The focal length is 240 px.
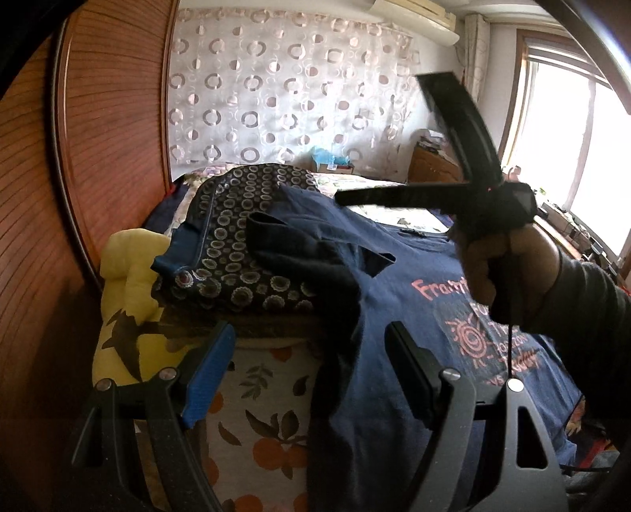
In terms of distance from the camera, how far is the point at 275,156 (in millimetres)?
1935

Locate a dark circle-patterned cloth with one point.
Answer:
(240, 220)

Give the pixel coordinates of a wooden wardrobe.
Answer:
(98, 157)

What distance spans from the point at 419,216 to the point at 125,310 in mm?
1270

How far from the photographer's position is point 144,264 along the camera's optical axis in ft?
1.096

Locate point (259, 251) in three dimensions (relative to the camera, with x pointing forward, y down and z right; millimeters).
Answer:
(199, -11, -41)

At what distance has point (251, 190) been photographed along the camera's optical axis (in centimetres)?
32.2

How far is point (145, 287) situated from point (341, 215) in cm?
31.3

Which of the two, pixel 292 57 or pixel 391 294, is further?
pixel 292 57

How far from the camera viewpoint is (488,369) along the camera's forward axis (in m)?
0.211

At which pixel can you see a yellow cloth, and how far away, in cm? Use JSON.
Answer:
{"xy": [126, 271], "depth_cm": 33.6}

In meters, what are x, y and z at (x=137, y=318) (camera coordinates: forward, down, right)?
(0.280, 0.077, -0.246)

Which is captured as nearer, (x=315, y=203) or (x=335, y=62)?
(x=315, y=203)

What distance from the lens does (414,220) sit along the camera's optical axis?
3.637 feet

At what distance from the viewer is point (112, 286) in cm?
34.7

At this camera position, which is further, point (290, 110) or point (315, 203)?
point (290, 110)

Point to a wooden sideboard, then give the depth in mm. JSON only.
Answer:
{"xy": [434, 169], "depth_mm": 1873}

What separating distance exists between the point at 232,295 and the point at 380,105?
2.239 metres

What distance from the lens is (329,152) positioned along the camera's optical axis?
1.993 meters

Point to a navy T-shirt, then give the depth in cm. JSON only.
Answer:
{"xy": [398, 299], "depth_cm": 27.7}

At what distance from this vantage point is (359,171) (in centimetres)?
213.2

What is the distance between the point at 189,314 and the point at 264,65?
202.1cm
